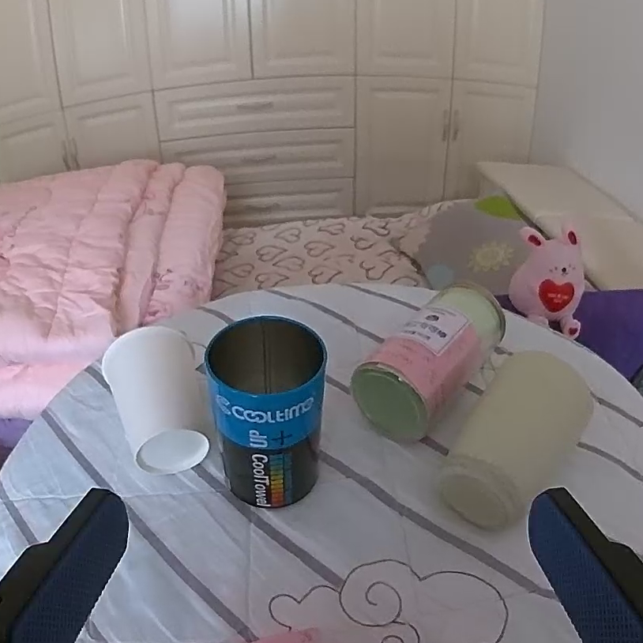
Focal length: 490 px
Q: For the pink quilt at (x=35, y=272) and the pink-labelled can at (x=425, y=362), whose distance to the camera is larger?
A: pink quilt
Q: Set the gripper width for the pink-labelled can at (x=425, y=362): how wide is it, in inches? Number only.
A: 2.3
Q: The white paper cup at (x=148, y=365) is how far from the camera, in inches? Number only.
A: 12.5
